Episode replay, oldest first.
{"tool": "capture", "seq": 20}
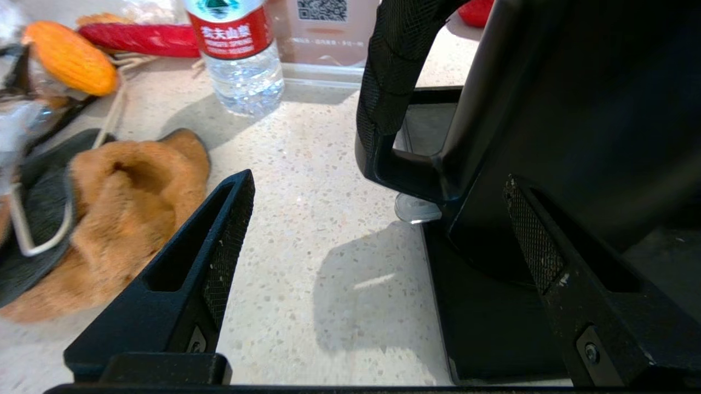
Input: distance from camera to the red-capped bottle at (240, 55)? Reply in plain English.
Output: About 281 millimeters from the camera.
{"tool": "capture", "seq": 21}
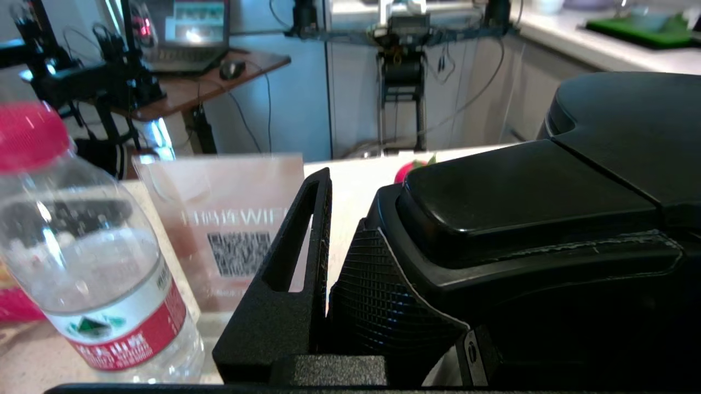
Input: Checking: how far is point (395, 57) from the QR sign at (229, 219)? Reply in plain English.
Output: Approximately 1128 millimeters.
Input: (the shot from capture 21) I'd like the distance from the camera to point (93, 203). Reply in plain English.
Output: Close to 170 millimeters.
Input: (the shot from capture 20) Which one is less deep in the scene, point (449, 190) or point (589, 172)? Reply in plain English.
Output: Going with point (589, 172).
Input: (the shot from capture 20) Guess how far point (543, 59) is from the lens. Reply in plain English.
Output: Point (543, 59) sits about 137 millimeters away.
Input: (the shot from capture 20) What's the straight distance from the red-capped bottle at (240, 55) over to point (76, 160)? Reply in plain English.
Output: Around 139 millimeters, point to point.
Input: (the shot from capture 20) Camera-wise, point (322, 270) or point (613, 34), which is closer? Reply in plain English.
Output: Point (613, 34) is closest.
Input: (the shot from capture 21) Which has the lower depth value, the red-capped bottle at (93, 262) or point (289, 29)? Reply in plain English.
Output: The red-capped bottle at (93, 262) sits closer.
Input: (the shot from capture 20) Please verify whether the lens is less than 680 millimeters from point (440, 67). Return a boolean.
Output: True
